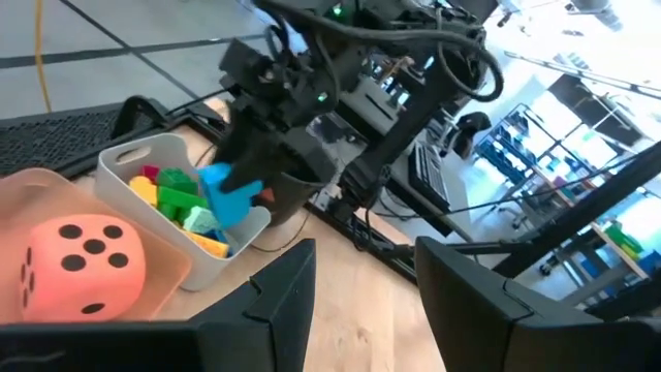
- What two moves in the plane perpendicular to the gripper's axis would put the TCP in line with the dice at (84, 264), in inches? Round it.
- 9 in to the left and 4 in down
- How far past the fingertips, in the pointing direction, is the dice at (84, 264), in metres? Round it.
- 0.14 m
